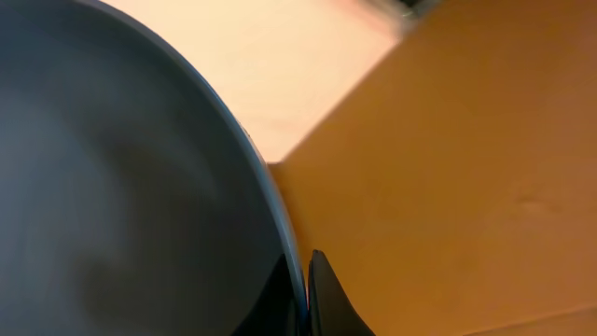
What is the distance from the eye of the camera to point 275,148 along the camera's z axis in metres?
0.633

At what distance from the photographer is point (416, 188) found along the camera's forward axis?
1.482ft

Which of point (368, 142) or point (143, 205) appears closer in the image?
point (143, 205)

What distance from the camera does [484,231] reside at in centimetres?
38.6

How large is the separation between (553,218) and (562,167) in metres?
0.059

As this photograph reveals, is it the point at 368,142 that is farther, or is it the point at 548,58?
the point at 368,142

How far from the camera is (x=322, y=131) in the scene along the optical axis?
1.932 feet

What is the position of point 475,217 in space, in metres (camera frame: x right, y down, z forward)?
(0.236, 0.067, 0.395)

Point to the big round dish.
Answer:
(122, 187)

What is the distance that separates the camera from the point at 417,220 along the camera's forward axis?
449mm

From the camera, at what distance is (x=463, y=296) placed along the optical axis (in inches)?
15.87

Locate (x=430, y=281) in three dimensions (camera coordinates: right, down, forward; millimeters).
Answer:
(193, 164, 432)

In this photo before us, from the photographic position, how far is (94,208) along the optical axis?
0.137 metres

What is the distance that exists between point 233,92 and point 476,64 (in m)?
0.348

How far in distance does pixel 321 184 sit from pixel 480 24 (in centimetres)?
35.2

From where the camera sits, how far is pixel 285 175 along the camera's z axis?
0.651 metres

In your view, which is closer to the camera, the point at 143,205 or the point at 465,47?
the point at 143,205

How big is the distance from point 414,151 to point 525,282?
210 mm
